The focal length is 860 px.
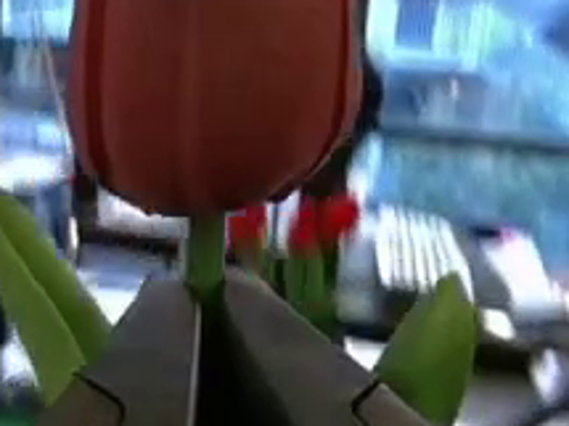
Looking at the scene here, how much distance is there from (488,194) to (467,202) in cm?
8.9

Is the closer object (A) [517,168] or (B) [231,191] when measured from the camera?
(B) [231,191]

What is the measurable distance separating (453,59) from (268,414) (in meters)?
3.66

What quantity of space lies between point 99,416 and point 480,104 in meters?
3.71

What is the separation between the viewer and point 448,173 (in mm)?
3732

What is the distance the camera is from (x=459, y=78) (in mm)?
3635

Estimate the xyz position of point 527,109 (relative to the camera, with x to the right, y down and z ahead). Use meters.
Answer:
(0.959, -0.423, 3.667)

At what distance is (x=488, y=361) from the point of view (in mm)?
1241

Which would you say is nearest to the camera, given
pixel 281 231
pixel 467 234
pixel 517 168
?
pixel 281 231

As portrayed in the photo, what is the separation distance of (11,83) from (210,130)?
3590 mm

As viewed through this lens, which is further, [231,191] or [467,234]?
[467,234]

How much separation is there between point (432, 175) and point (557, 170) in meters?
0.48

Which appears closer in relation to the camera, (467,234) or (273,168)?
(273,168)

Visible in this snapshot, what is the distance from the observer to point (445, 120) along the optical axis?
368.0cm

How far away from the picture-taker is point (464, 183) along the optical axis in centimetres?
374.4

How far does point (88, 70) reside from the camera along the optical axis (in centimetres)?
9.7

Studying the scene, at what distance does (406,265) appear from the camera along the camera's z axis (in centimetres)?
139.2

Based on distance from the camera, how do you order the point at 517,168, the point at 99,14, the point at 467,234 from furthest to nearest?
1. the point at 517,168
2. the point at 467,234
3. the point at 99,14

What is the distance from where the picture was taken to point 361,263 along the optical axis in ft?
4.58

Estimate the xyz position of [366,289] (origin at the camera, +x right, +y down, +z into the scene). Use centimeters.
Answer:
(11.4, 11.1, 131.9)

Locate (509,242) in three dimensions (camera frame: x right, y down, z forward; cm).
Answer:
(40.8, 5.1, 170.7)

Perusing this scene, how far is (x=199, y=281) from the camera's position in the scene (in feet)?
0.32

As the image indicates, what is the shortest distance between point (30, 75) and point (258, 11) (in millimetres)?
3569
